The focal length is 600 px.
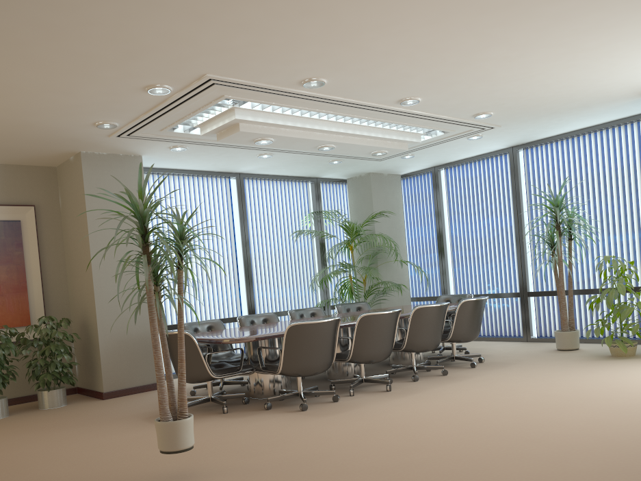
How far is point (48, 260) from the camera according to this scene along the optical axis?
7893 mm

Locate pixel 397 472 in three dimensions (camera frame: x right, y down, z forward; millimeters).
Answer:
(478, 1425, 3608)

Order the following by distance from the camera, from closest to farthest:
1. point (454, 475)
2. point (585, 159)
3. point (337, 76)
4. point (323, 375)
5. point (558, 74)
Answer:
point (454, 475), point (337, 76), point (558, 74), point (323, 375), point (585, 159)

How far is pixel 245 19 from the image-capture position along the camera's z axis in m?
4.29

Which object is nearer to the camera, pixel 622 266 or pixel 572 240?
pixel 622 266

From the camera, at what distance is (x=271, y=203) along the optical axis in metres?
10.2

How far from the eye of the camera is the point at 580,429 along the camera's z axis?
4244 millimetres

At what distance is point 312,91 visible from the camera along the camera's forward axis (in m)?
5.98

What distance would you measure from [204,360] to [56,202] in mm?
3712

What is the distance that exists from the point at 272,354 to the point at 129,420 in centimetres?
161

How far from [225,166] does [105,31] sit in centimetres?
483

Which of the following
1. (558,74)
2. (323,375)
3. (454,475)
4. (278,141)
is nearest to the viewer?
(454,475)

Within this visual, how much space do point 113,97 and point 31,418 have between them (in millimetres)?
3557

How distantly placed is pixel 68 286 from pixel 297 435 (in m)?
4.69

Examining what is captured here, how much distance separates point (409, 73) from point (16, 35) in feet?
10.7

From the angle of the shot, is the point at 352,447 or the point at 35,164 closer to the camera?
the point at 352,447

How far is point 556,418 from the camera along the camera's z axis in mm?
4582

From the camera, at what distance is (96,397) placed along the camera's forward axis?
7.35 metres

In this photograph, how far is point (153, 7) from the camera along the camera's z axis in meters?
3.99

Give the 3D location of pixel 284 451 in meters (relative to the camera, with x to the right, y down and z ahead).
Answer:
(-0.26, 1.54, 4.27)

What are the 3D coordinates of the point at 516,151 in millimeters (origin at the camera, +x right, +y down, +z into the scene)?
(3015, -1362, 9536)

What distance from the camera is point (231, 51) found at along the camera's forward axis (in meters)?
4.82

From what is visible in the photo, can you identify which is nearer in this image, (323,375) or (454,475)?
(454,475)
